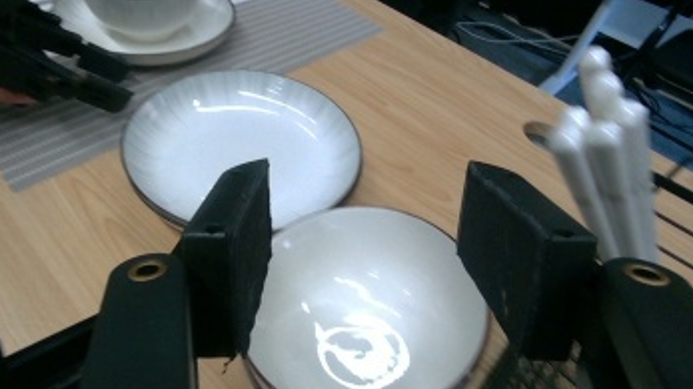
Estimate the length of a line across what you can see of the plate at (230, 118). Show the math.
True span ≈ 17.7 cm
Opposite edges: (122, 144), (360, 153)
Apparent span = √((360 − 122)² + (153 − 144)²) = 238 px
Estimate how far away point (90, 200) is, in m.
0.318
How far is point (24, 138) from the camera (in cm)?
34.9
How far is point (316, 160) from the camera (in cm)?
36.2
